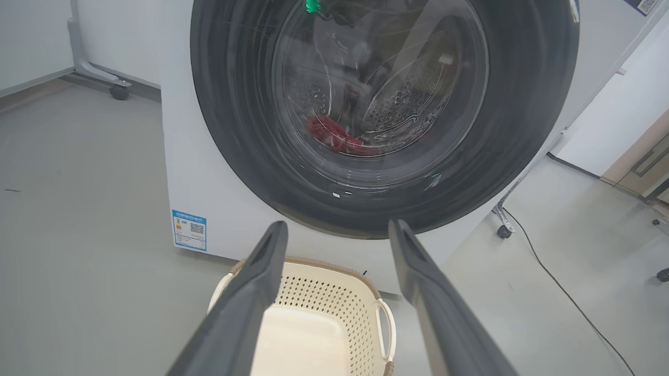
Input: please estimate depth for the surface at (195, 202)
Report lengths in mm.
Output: 445 millimeters
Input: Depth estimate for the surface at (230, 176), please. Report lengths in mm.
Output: 409 millimeters
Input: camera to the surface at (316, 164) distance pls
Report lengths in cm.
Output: 41.6 centimeters
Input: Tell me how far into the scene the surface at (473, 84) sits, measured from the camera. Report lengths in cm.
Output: 33.9 centimeters
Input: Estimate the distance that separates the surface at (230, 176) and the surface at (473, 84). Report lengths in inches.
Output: 14.9 inches
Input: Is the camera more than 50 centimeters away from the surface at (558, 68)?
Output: Nope
